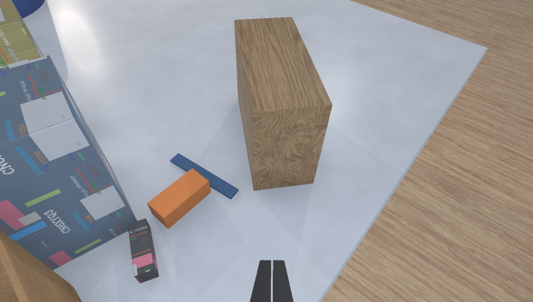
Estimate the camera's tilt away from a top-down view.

41°.

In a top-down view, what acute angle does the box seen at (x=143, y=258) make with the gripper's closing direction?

67°.

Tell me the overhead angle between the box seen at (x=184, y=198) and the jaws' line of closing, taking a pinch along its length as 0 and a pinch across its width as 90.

51°.

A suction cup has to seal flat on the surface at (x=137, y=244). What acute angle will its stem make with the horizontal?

90°.

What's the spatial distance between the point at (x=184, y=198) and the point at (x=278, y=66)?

159mm.

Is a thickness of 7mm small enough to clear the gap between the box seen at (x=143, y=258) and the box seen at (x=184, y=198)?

Yep.

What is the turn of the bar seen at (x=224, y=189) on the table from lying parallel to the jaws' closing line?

33°.

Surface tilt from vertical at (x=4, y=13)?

90°.

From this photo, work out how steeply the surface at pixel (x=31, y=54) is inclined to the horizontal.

90°.

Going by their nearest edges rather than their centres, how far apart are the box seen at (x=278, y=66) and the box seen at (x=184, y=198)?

46mm.

